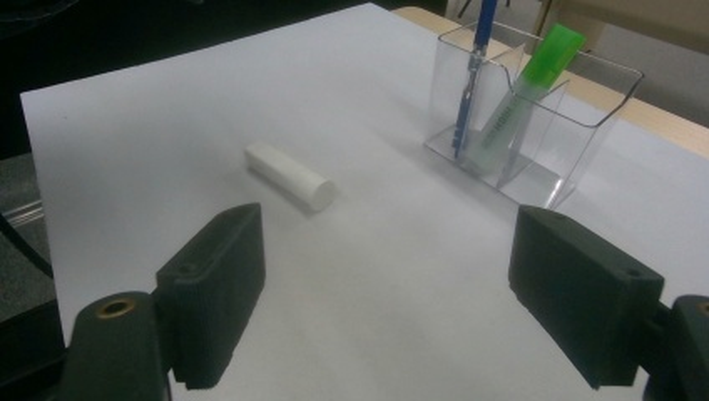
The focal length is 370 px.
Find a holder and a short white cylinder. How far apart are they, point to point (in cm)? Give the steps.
Holder: pixel (535, 171), depth ≈ 26.3 cm
Short white cylinder: pixel (291, 176), depth ≈ 28.7 cm
Difference across the image ≈ 18.1 cm
Depth difference = 28.7 − 26.3 = 2.4 cm
Straight-line distance = √(difference across the image² + depth difference²) = √(18.1² + 2.4²) = 18.3 cm
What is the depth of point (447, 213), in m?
0.287
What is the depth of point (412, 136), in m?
0.356
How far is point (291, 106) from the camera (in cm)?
39.4
